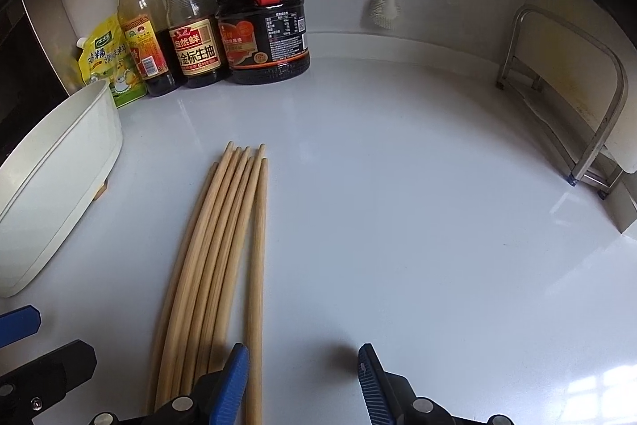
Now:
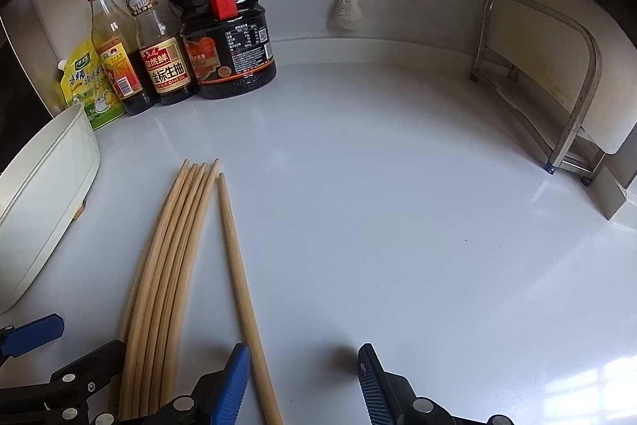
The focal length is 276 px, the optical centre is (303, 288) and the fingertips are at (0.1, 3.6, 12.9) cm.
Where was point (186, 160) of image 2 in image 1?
[231, 142]
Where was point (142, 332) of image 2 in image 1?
[184, 320]
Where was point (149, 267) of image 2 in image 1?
[193, 251]
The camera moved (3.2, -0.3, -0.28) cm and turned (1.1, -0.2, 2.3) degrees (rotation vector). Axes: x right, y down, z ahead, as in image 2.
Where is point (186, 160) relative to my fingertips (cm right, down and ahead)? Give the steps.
In image 1: (231, 142)
Lens distortion: too large to triangulate
Depth by eye ~ 19.9 cm
Right of the camera ~ -9.8 cm
Down from the camera ~ -10.7 cm
Offset = (right, down, depth) - fingertips = (-9.8, -10.7, 19.9) - (0.1, 3.6, 12.9) = (-9.9, -14.3, 7.0) cm
Would the fingertips close on that exact spot? no
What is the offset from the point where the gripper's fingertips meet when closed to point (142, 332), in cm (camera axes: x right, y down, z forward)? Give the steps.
In image 1: (184, 320)
Lens distortion: too large to triangulate
Depth by eye ~ 13.8 cm
Right of the camera ~ -9.3 cm
Down from the camera ~ 2.5 cm
Offset = (right, down, depth) - fingertips = (-9.3, 2.5, 13.8) - (0.1, 3.6, 12.9) = (-9.4, -1.1, 0.9) cm
Would the fingertips close on that exact spot? no
